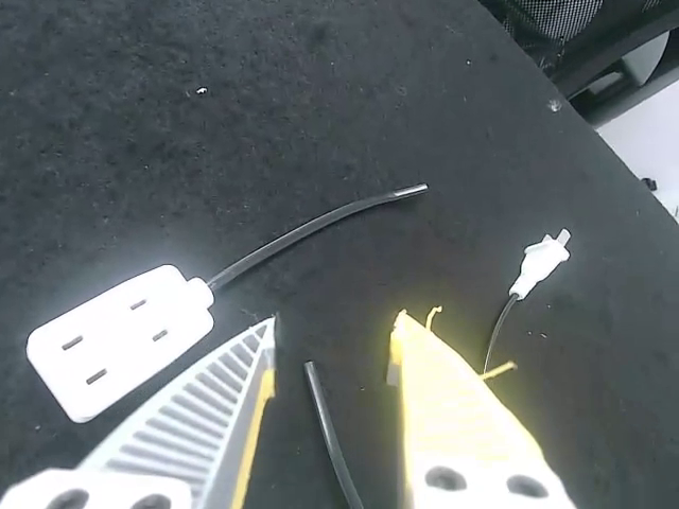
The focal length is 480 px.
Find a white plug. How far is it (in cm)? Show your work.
Pixel: (102, 349)
Endpoints: (47, 385), (198, 278)
Size in pixels = √((198 - 47)² + (385 - 278)²) = 185 px
True size ≈ 5.4 cm
Depth = focal length × true size / size in pixels = 480 × 5.4 / 185 = 14.0 cm
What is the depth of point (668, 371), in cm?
31.5
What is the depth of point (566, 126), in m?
0.333
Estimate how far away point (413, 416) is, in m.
0.092
